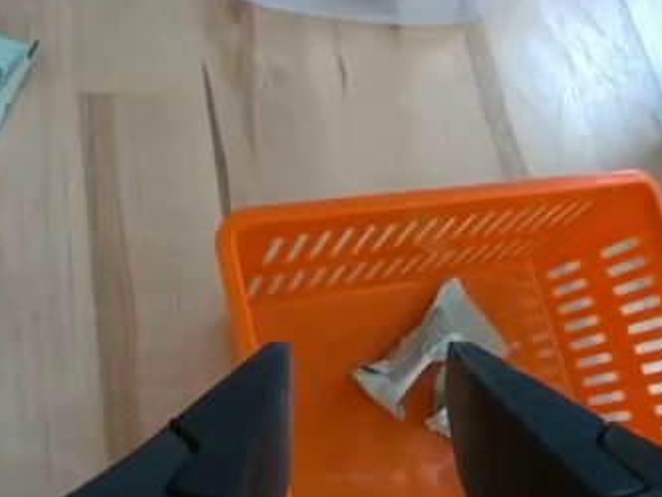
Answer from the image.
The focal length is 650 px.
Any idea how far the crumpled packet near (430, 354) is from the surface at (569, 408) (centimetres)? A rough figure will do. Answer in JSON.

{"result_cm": 14}

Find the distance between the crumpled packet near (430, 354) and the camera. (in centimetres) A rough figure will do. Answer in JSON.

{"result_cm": 22}

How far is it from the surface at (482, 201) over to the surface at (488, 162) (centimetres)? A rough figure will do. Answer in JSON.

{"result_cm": 8}

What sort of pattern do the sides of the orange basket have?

They have rows of short, narrow slots cut through them.

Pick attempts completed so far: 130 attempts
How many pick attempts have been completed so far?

So far, 130 attempts have been completed.

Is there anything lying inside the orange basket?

Yes, there is.

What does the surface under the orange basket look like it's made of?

Light-coloured wood

